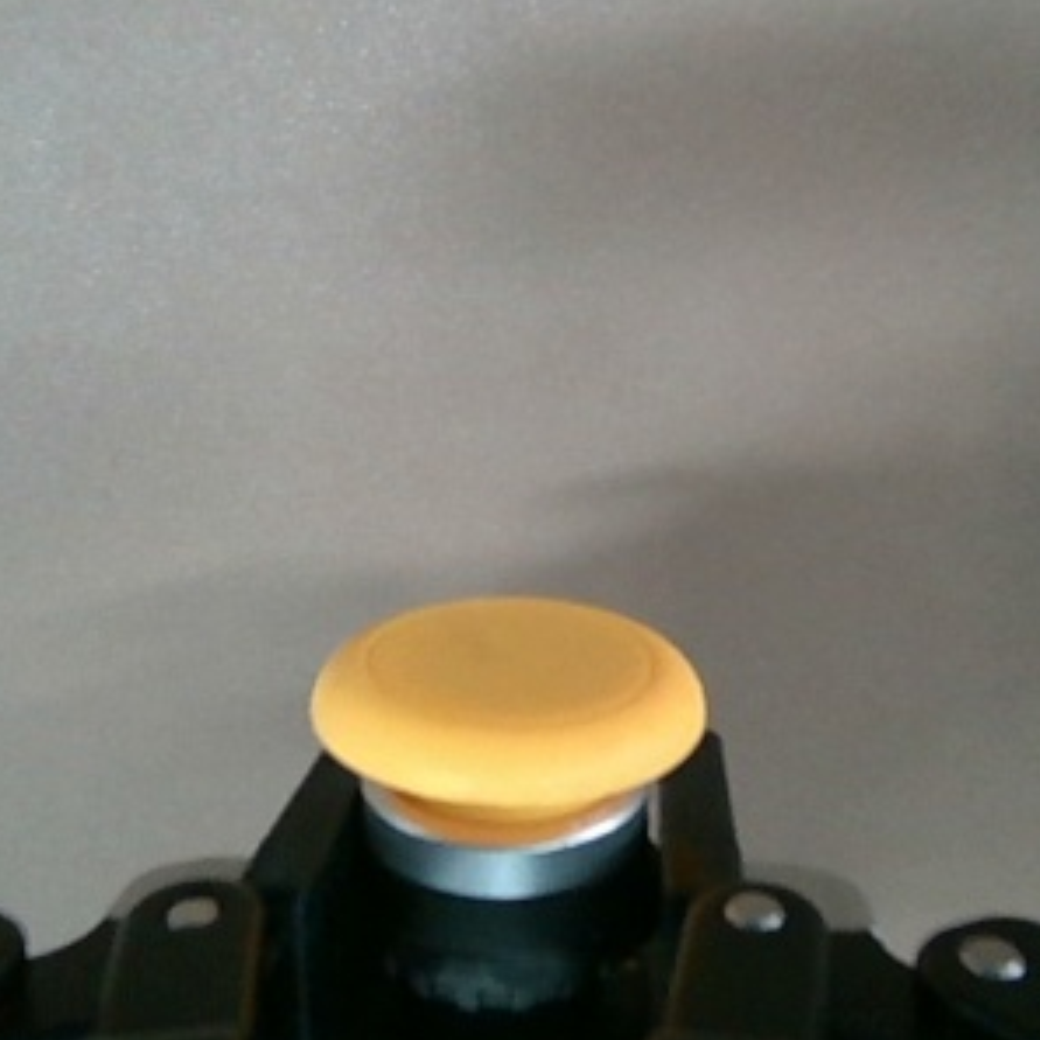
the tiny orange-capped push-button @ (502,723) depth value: 12.2 cm
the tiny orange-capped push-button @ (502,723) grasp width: 3.2 cm
